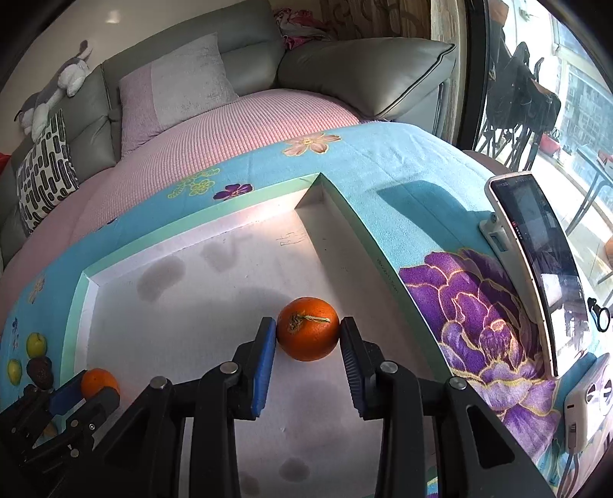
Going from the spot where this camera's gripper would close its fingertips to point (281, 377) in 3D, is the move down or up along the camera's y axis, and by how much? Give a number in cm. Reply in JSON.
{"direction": "down", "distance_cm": 3.2}

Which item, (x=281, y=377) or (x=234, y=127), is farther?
(x=234, y=127)

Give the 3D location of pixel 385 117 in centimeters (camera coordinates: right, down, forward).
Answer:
(15.5, -28.3, 37.0)

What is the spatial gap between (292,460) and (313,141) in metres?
0.351

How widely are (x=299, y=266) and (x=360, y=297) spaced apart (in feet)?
0.171

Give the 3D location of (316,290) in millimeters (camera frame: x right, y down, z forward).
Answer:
(8, 18, 162)

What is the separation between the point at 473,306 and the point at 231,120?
0.511m

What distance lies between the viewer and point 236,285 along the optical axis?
0.175m

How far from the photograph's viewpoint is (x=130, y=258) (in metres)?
0.194

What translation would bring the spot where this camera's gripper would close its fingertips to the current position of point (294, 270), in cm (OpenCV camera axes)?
(-0.9, -3.1, 4.6)

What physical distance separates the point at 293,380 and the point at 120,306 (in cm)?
18.6

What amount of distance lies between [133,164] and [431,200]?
603 mm

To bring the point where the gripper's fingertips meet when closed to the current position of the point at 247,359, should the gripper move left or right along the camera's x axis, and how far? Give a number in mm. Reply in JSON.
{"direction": "left", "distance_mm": 23}

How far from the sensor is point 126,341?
6.06 inches

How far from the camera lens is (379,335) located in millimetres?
135

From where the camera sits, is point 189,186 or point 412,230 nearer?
point 412,230

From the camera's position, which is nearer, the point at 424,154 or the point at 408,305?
the point at 408,305

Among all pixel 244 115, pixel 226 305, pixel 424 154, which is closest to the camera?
pixel 226 305

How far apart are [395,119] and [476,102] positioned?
54.9 cm

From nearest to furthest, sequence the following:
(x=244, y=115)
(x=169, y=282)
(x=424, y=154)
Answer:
1. (x=169, y=282)
2. (x=424, y=154)
3. (x=244, y=115)

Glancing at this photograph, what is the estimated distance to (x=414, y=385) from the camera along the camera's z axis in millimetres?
64

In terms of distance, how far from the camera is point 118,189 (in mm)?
355

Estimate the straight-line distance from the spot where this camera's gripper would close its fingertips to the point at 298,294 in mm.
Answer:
37

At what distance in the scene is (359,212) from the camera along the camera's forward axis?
0.199 meters

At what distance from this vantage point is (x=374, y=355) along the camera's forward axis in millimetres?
85

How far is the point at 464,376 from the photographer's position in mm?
108

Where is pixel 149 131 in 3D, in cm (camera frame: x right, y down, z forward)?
(-46.0, -39.1, 50.1)
